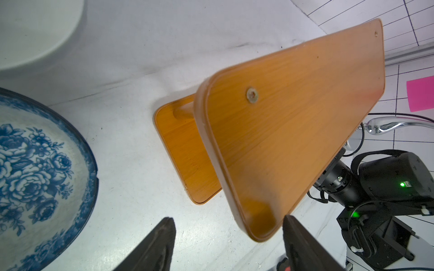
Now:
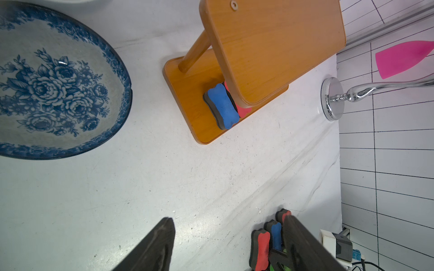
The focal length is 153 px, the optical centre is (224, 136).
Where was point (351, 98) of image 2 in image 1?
[372, 130]
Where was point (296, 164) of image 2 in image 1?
[304, 204]
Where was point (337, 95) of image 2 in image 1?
hidden
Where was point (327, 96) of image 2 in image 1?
hidden
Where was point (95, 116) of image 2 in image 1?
[52, 196]
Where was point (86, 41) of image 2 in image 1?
[31, 112]
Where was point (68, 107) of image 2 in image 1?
[13, 188]
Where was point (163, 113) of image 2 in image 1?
[151, 171]
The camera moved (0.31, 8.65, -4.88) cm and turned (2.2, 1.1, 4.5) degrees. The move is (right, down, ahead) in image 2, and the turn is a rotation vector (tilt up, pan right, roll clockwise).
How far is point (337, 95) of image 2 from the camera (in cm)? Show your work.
Same point in image 1: hidden, so can't triangulate
Depth by eye ≈ 53.7 cm
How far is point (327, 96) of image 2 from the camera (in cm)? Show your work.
Same point in image 1: hidden, so can't triangulate
Depth by eye ≈ 51.7 cm
